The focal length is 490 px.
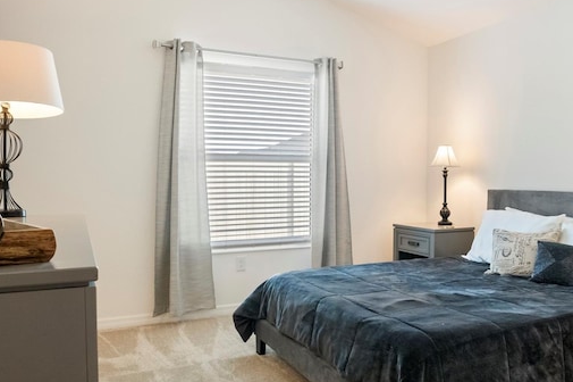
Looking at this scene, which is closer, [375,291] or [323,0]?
[375,291]

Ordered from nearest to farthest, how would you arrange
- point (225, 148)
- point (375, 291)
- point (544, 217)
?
point (375, 291) → point (544, 217) → point (225, 148)

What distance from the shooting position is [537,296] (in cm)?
256

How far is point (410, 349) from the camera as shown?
6.14 feet

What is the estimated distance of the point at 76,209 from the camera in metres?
3.69

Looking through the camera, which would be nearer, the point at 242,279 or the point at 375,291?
the point at 375,291

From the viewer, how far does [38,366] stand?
2.80 feet

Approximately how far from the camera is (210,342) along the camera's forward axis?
3.49m

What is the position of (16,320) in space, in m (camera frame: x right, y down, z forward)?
(-0.46, 0.22, 0.85)

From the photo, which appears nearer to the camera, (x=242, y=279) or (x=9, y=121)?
(x=9, y=121)

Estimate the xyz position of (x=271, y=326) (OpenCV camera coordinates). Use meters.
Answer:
(-0.09, 0.84, 3.01)

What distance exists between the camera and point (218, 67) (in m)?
4.13

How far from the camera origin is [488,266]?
343 centimetres

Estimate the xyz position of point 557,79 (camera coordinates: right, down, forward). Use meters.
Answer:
(2.03, -0.83, 3.64)

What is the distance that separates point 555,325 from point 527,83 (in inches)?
92.6

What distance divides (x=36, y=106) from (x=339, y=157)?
2.61m

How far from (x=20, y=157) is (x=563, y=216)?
3828 millimetres

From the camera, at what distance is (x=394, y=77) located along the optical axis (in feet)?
15.7

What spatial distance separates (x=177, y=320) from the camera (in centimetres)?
397

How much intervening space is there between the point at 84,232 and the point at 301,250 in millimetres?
2993

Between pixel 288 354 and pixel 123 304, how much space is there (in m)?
1.67

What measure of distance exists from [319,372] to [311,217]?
2050mm

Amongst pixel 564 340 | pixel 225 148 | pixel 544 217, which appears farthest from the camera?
pixel 225 148
